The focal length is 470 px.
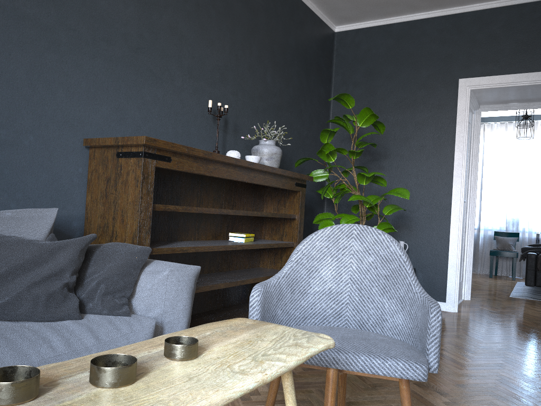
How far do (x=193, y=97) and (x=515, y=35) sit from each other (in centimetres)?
316

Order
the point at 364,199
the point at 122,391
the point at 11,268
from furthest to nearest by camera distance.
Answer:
the point at 364,199, the point at 11,268, the point at 122,391

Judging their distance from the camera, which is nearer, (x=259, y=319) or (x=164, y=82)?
(x=259, y=319)

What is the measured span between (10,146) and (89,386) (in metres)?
1.82

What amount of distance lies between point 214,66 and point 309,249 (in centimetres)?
209

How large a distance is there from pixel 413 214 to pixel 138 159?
3.27 m

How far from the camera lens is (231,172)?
298 cm

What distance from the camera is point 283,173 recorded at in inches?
137

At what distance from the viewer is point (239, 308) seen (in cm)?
362

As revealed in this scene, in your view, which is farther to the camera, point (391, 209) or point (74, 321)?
point (391, 209)

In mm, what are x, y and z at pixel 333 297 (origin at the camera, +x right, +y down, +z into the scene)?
(249, 343, 1851)

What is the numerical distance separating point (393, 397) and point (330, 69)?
155 inches

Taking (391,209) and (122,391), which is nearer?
(122,391)

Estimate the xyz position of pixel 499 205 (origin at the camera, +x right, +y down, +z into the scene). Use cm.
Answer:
(416, -8, 851)

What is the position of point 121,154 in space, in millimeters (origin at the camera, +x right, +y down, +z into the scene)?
(-760, -288, 2393)

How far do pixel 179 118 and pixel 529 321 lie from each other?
11.8 feet

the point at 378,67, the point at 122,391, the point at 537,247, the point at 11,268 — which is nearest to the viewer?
the point at 122,391

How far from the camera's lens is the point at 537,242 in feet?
27.0

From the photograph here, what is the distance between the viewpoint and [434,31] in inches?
188

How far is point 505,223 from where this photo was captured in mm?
8409

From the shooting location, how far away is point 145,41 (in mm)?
2858

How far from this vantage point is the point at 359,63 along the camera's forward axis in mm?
5159

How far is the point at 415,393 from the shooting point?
90.4 inches
